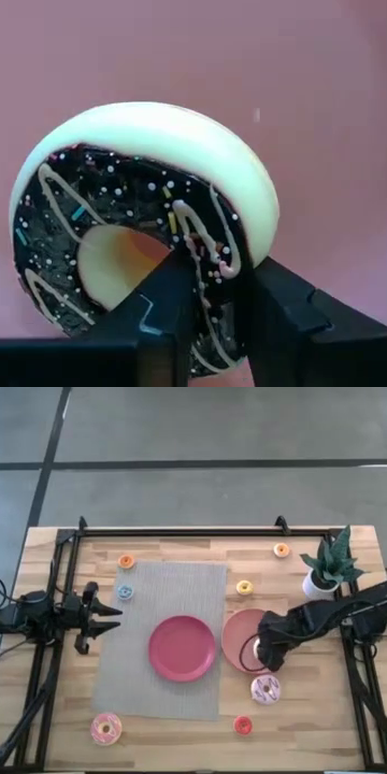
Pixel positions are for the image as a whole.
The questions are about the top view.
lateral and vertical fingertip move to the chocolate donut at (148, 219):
2.0 centimetres to the left; 2.1 centimetres up
